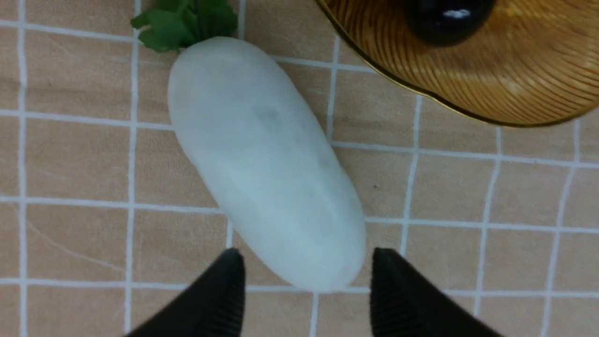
<question>The surface at (507, 119) from the surface at (527, 319), distance, in millimetres?</question>
<answer>146</answer>
<question>Could you figure out which of the surface at (507, 119) and the surface at (527, 319) is farther away?</question>
<answer>surface at (527, 319)</answer>
<question>How far off is the surface at (504, 274) from whoever took this picture, in millimetres?</question>
<answer>274</answer>
